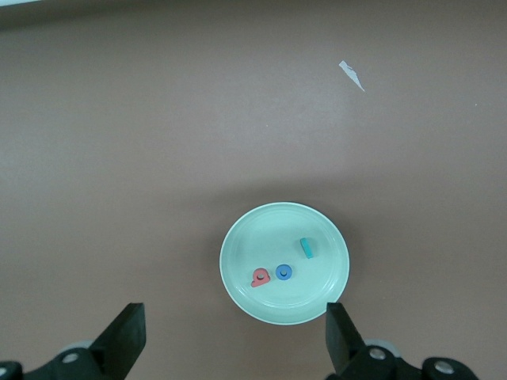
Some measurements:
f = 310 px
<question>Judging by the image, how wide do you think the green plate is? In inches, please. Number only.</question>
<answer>7.8</answer>
